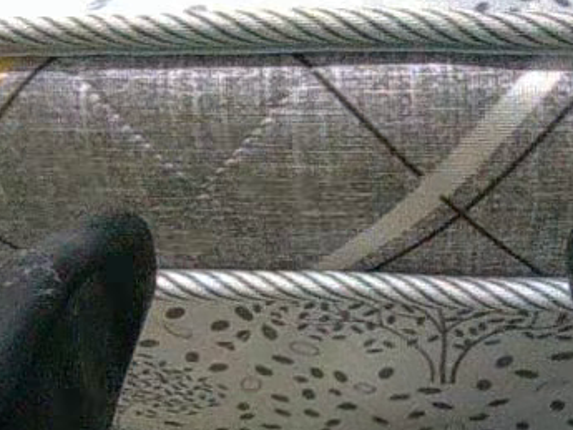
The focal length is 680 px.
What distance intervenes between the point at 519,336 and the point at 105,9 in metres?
0.15

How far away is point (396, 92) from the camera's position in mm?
158

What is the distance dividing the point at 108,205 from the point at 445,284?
0.09 meters

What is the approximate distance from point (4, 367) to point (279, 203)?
0.362ft

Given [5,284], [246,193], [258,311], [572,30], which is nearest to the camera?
[5,284]

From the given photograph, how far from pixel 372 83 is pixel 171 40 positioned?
48mm

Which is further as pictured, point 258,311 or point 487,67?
point 258,311

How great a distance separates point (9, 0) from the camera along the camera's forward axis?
0.579 feet

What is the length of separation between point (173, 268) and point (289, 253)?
1.31 inches

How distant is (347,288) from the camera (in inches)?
7.13

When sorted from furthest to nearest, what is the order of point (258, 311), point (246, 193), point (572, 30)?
1. point (258, 311)
2. point (246, 193)
3. point (572, 30)

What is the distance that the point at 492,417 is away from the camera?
0.860ft

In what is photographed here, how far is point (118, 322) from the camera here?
90 millimetres

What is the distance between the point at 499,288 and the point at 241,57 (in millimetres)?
89

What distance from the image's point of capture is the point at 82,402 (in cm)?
7.7

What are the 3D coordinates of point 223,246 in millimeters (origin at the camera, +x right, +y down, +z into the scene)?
(-16, 8, 181)

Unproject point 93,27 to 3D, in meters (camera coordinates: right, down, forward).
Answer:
(-0.045, -0.044, 0.161)

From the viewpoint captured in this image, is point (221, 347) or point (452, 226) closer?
point (452, 226)

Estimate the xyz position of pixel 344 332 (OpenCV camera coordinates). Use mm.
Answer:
(19, 38, 220)

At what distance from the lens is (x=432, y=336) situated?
217 millimetres

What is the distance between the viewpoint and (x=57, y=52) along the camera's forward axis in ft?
0.56

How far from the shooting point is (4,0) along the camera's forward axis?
17.7 centimetres
